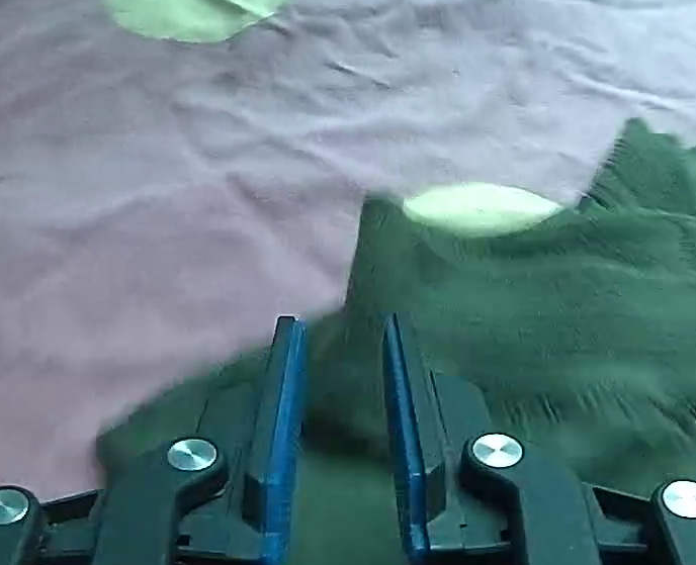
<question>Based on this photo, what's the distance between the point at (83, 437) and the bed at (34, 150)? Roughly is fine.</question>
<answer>6 inches</answer>
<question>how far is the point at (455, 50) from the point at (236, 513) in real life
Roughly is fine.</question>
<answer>11 inches</answer>
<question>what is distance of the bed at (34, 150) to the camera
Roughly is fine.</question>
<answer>10 inches</answer>
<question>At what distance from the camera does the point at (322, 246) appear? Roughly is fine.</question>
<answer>9 inches</answer>
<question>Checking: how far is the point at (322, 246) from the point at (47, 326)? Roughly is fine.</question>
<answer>4 inches</answer>
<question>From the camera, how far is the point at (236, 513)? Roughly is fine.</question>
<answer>3 inches</answer>
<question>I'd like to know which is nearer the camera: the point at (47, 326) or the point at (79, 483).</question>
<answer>the point at (79, 483)</answer>
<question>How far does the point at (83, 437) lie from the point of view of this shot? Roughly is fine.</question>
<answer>7 inches</answer>
